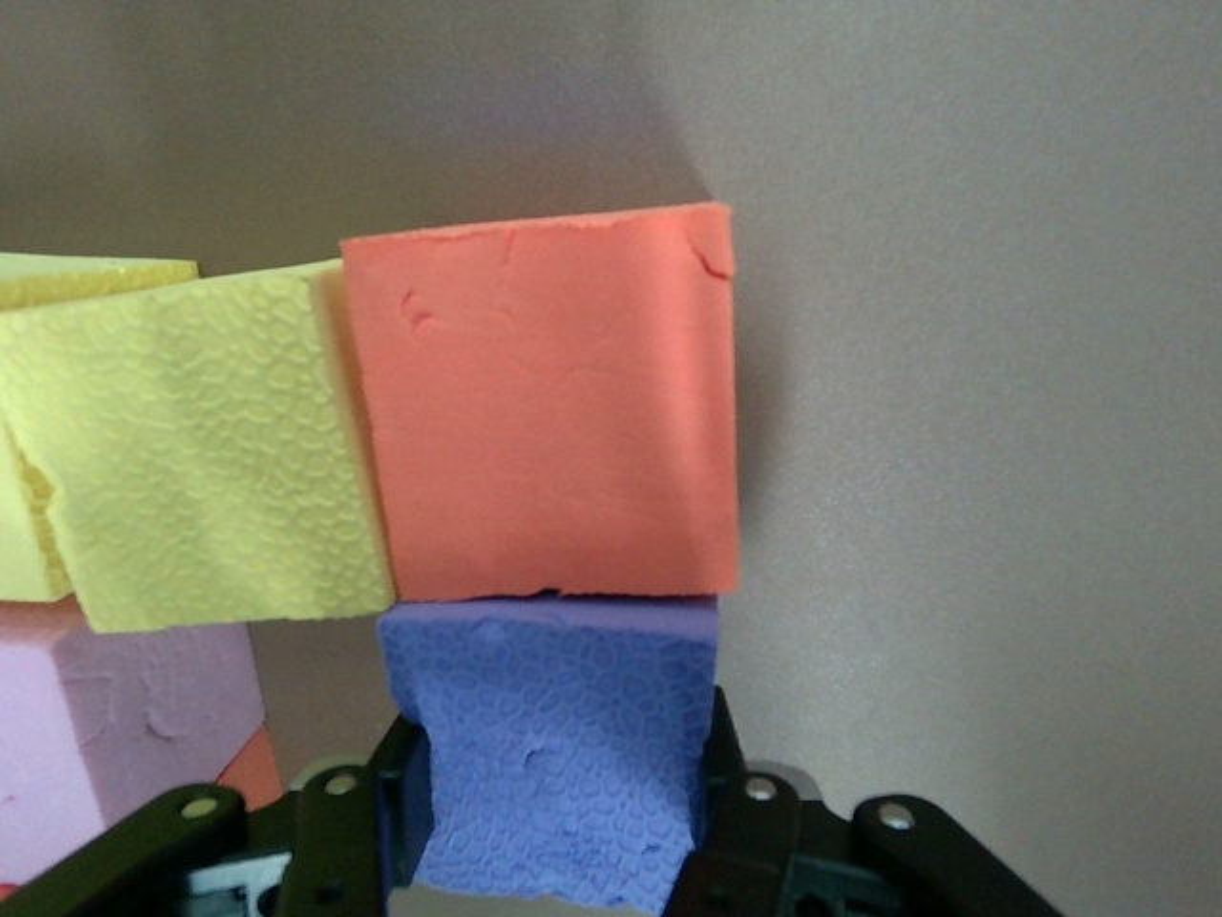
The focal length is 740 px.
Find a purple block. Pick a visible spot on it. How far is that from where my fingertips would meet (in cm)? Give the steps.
Where the fingertips would meet: at (570, 746), depth ≈ 16.4 cm
Purple block: at (552, 736), depth ≈ 13.0 cm
Ahead = object depth − fingertip depth = 13.0 − 16.4 = -3.4 cm
Right of the fingertips ≈ -0.1 cm
Down from the fingertips ≈ -1.5 cm
Total distance = √(ahead² + right² + down²) = √((-3.4)² + (-0.1)² + (-1.5)²) = 3.7 cm
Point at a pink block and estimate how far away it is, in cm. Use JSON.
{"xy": [115, 736], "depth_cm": 15.3}
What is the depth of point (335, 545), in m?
0.126
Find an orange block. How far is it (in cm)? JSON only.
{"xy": [545, 404], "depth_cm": 11.7}
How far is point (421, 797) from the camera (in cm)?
13.3
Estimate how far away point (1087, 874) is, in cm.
20.6
